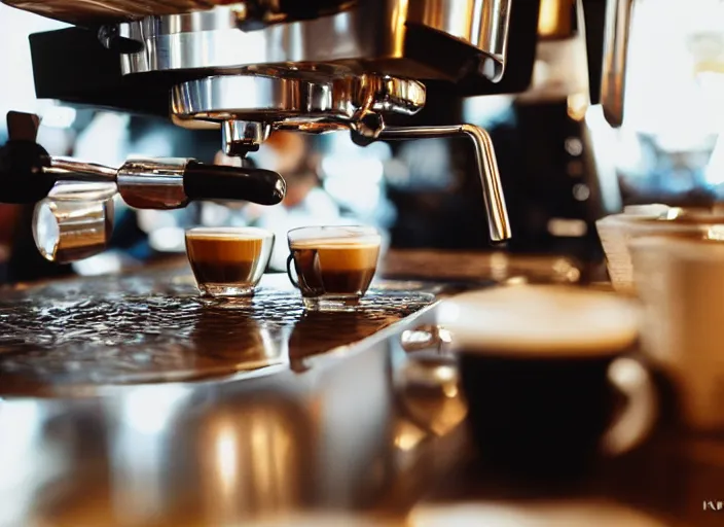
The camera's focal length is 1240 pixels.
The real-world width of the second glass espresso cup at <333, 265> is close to 2.5 in.
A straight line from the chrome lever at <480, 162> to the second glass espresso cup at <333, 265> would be 5.1 in long.
